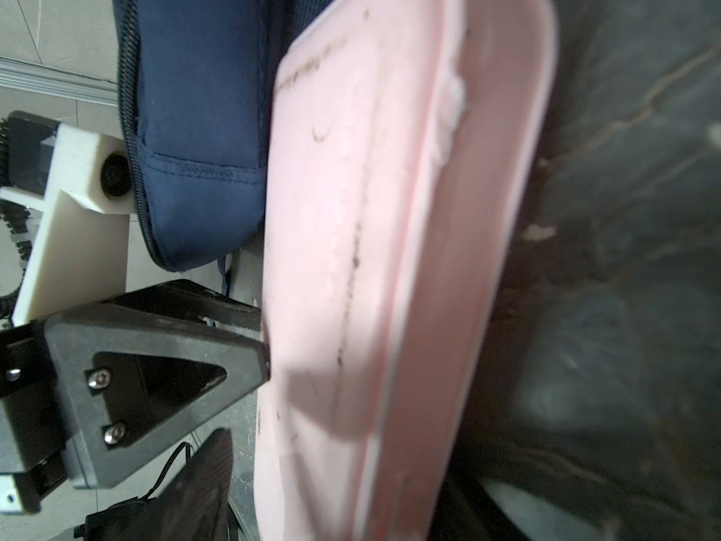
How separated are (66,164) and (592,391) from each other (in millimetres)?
175

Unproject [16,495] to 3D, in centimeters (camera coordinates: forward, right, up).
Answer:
(9.4, -12.2, -7.5)

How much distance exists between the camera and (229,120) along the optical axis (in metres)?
0.110

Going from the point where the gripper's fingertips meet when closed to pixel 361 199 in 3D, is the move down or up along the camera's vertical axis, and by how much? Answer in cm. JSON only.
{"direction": "up", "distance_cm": 6.4}

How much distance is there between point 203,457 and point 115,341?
0.057 meters

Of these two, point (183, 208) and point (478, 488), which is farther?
point (183, 208)

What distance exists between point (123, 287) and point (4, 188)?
0.185 feet

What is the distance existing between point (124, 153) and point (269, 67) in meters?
0.069

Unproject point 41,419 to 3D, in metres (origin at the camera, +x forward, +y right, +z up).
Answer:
(0.096, -0.115, -0.050)

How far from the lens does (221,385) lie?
4.53 inches

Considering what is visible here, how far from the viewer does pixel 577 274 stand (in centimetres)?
6.6

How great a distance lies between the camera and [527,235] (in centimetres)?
7.3

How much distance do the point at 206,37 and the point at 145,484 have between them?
81.7 centimetres

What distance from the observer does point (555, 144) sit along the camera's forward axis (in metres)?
0.067

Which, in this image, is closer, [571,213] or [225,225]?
[571,213]

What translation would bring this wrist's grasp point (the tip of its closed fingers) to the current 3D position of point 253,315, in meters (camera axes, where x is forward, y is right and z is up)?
(0.069, -0.048, 0.027)

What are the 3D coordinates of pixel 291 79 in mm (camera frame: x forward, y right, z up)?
(94, -22, 57)

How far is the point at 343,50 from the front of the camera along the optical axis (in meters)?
0.061

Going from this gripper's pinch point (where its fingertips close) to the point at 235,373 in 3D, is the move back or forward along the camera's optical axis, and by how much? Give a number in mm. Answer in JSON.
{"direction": "forward", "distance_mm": 23}

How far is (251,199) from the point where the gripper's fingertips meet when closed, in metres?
0.096

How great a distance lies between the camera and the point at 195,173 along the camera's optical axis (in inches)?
4.55

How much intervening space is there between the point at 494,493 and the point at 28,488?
155 mm

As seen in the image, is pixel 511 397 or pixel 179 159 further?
pixel 179 159

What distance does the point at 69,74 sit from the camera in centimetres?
59.3

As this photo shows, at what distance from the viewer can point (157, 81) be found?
0.098 m
